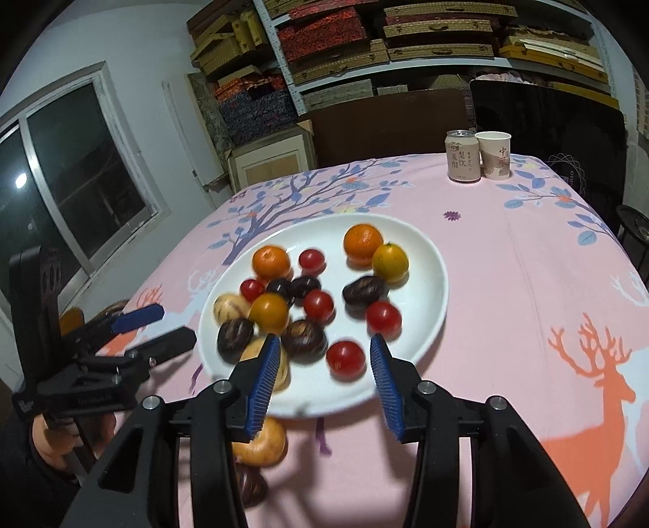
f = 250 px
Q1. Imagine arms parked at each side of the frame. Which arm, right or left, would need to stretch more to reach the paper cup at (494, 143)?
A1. Left.

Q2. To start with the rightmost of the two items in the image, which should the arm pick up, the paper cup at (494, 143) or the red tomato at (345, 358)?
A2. The paper cup.

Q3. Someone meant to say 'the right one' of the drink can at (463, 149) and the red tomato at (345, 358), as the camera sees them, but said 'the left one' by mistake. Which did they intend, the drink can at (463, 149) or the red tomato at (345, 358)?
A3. The drink can.

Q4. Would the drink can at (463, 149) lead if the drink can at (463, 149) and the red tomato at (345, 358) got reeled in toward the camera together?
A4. No.

